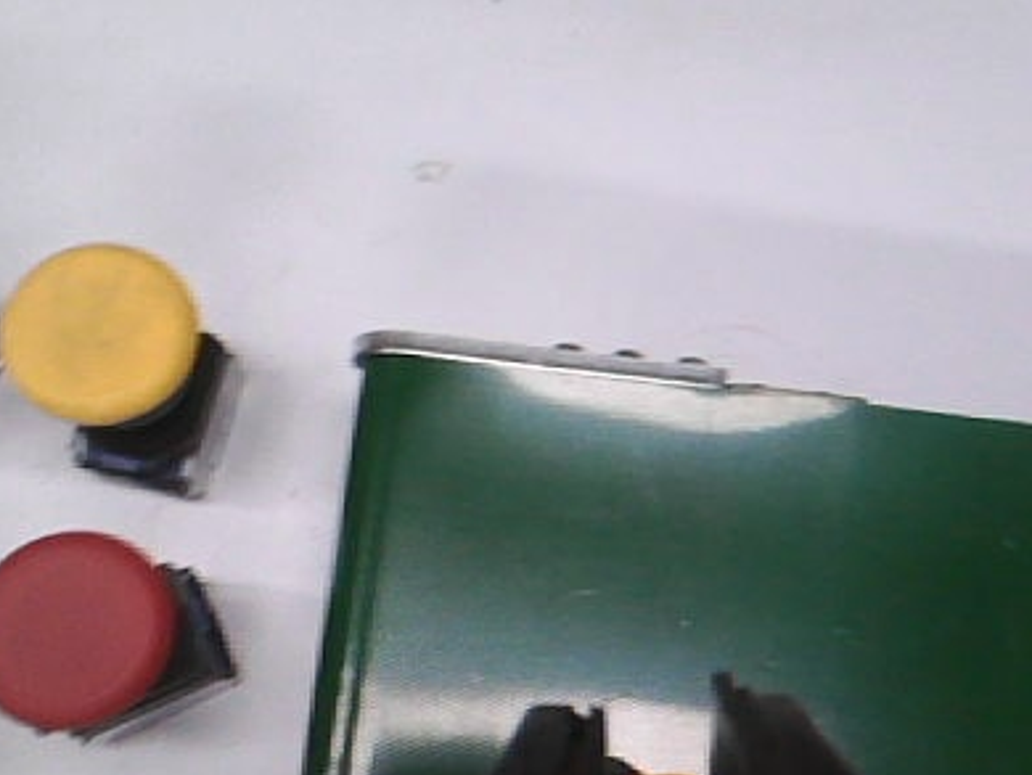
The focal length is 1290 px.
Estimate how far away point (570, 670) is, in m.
0.266
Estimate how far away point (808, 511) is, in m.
0.280
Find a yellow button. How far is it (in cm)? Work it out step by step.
Pixel: (104, 321)
Endpoints: (100, 244), (100, 424)
Apparent size = 424 - 244 = 180 px
Physical size ≈ 3.7 cm
Depth = focal length · physical size / apparent size = 1290 · 3.7 / 180 = 26.5 cm
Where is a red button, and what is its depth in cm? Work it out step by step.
Pixel: (75, 617)
Endpoints: (2, 563), (139, 699)
Apparent size = √((139 - 2)² + (699 - 563)²) = 193 px
Physical size ≈ 3.7 cm
Depth = focal length · physical size / apparent size = 1290 · 3.7 / 193 = 24.7 cm
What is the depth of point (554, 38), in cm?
36.9
